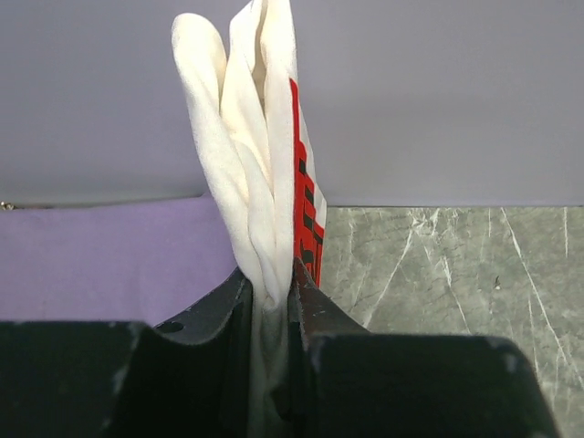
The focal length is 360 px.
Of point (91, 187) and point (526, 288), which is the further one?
point (526, 288)

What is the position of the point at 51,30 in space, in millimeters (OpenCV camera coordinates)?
(-116, -93, 172)

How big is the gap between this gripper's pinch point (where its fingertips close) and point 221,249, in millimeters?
184

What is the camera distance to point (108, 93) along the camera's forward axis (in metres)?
0.211

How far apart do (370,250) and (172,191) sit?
0.207 m

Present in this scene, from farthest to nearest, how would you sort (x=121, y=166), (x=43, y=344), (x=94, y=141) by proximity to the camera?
(x=121, y=166) → (x=94, y=141) → (x=43, y=344)

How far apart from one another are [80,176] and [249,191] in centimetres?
24.1

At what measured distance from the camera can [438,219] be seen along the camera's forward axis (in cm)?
40.4

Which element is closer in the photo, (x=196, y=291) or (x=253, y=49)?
(x=253, y=49)

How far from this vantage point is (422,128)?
26.6 cm

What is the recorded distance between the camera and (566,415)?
0.357 m

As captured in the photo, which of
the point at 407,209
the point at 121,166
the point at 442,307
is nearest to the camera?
the point at 121,166

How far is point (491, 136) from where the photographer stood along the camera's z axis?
28.3 centimetres

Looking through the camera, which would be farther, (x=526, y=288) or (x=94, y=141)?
(x=526, y=288)

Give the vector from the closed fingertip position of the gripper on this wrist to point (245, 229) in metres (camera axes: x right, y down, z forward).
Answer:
(-0.010, -0.015, -0.023)

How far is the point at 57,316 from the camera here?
285 mm

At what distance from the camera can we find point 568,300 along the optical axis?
0.400 meters

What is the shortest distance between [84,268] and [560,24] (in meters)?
0.367

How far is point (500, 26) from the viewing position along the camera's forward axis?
0.618 feet

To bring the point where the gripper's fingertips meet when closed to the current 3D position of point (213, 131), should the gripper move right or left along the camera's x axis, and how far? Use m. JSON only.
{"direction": "left", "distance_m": 0.021}

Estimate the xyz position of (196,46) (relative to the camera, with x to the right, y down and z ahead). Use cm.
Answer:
(-3.1, -5.8, 11.8)

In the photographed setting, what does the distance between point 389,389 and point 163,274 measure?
0.303 meters

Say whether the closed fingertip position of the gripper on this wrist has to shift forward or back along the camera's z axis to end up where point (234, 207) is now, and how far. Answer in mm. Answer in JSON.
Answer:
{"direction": "back", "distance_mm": 22}

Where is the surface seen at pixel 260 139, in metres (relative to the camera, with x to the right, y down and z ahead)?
(-0.011, -0.031, 0.134)

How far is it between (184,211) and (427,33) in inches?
9.36

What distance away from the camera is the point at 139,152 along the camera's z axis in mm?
275

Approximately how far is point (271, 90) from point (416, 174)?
0.240 metres
